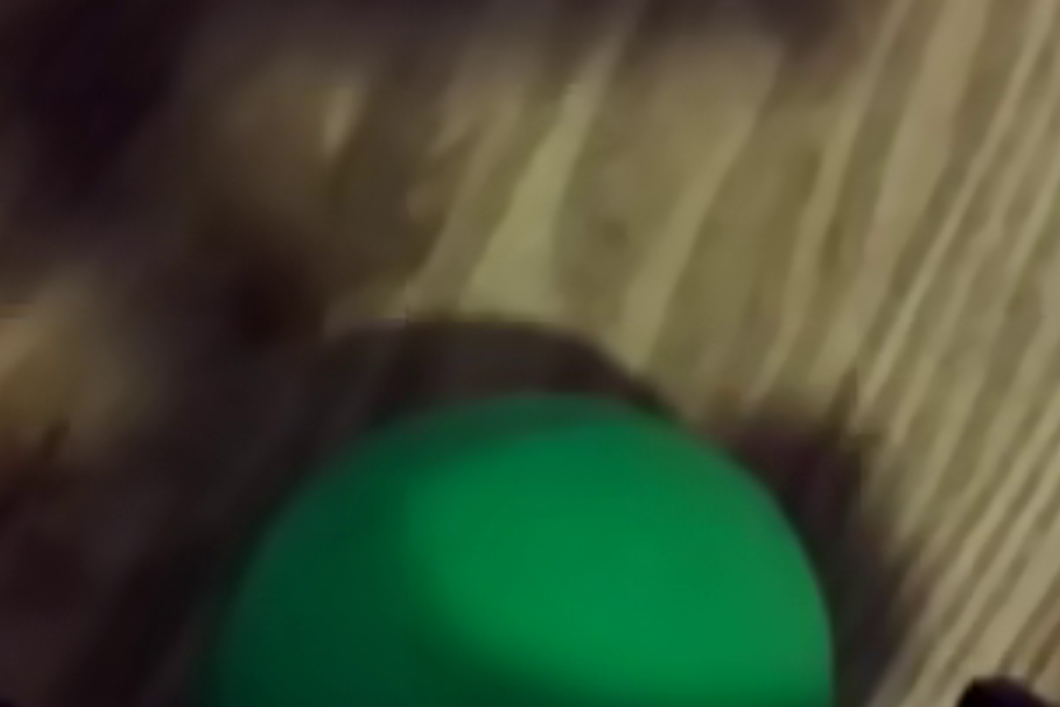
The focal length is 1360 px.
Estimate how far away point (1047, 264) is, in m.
0.174
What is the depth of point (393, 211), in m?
0.172
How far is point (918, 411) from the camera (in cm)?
17.6
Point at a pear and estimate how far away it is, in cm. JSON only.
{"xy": [526, 659], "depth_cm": 13.4}
